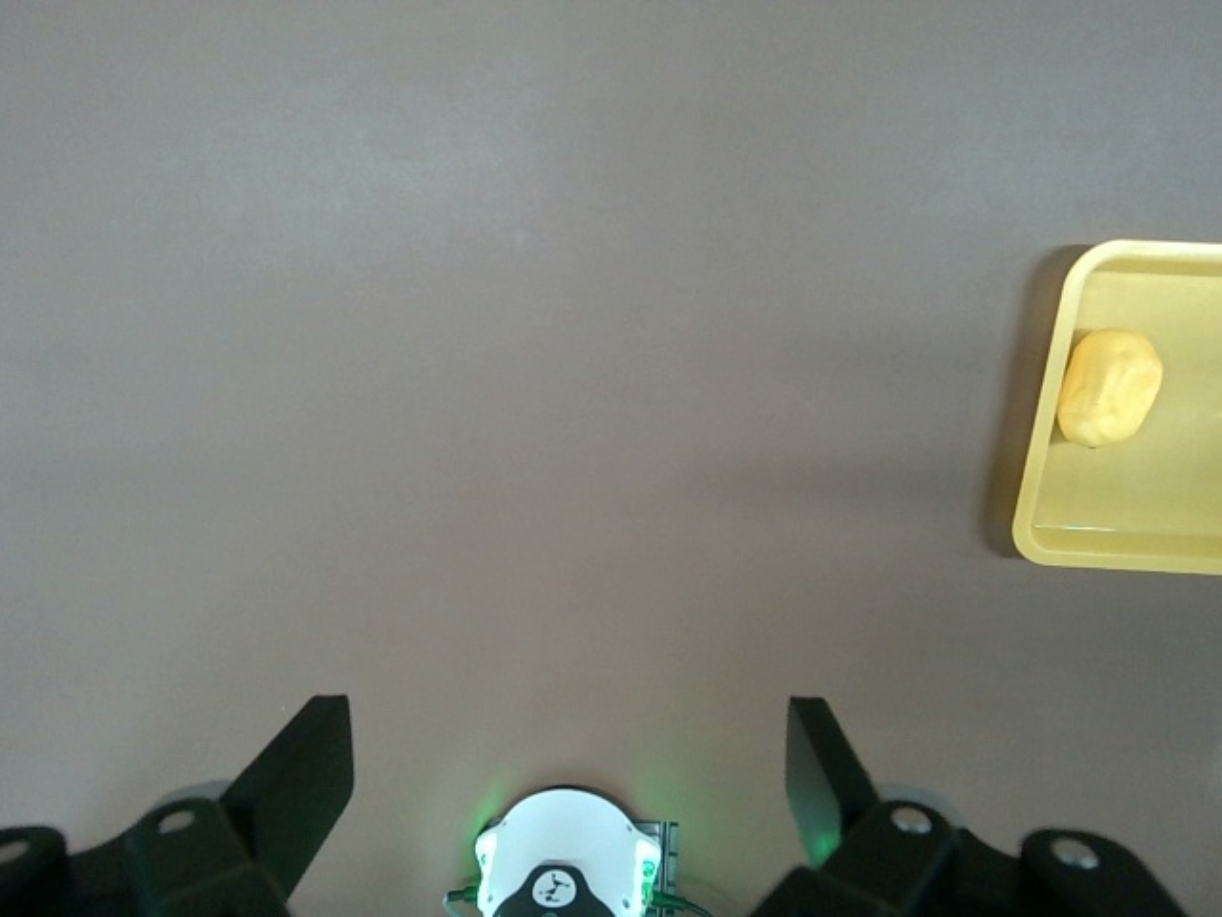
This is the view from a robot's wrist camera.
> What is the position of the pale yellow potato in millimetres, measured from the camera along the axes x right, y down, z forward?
[367, -69, 542]
